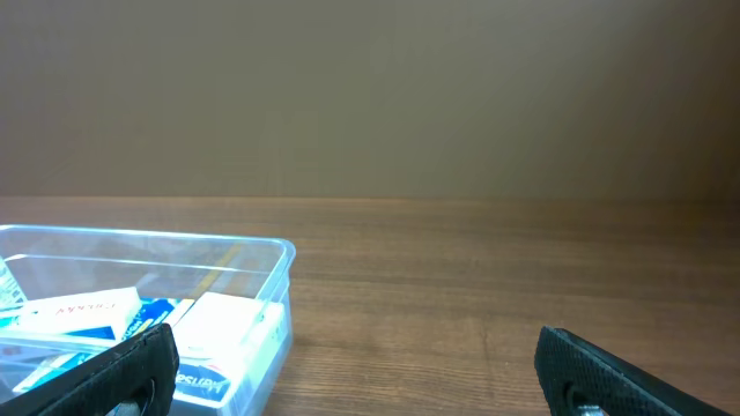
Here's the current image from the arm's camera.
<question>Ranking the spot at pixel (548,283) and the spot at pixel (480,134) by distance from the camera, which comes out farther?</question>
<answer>The spot at pixel (480,134)</answer>
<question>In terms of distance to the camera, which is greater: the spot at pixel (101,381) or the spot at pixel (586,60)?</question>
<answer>The spot at pixel (586,60)</answer>
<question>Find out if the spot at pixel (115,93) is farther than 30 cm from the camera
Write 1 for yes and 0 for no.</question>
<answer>1</answer>
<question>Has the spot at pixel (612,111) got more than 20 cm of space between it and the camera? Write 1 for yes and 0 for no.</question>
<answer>1</answer>
